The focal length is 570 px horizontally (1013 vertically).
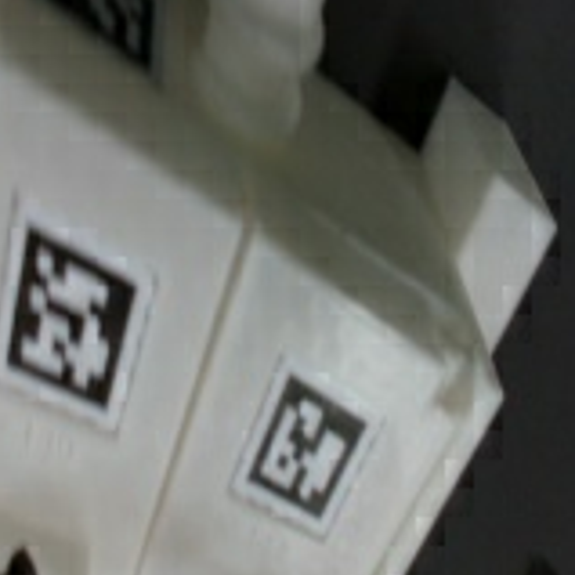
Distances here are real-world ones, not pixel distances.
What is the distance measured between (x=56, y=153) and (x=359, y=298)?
0.189 ft

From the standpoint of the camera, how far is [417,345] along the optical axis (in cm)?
11.8

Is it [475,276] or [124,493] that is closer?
[124,493]

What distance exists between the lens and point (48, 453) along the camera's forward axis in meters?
0.114

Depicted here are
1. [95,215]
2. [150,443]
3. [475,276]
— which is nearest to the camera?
[95,215]

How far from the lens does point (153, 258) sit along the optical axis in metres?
0.101

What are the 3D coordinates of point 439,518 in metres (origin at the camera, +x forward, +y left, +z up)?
(0.230, -0.060, -0.052)

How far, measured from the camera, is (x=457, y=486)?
0.737ft

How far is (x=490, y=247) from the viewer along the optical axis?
147 millimetres

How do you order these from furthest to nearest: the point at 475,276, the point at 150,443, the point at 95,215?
the point at 475,276 → the point at 150,443 → the point at 95,215

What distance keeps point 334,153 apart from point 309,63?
0.024 metres

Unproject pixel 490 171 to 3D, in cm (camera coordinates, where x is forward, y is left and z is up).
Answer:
(14.2, -4.9, 1.6)

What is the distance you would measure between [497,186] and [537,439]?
0.102 meters

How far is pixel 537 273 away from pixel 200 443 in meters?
0.126

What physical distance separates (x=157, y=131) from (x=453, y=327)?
0.226ft

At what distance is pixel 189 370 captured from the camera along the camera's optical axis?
0.112 m

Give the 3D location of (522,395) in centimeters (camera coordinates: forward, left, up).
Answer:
(21.2, -8.4, -2.2)

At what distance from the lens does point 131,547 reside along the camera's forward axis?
127 millimetres

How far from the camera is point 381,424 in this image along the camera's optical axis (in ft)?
0.406

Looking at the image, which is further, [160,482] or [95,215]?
[160,482]

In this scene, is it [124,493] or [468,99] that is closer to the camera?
[124,493]

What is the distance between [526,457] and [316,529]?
0.406 feet

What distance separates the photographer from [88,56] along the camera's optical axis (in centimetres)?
9.8
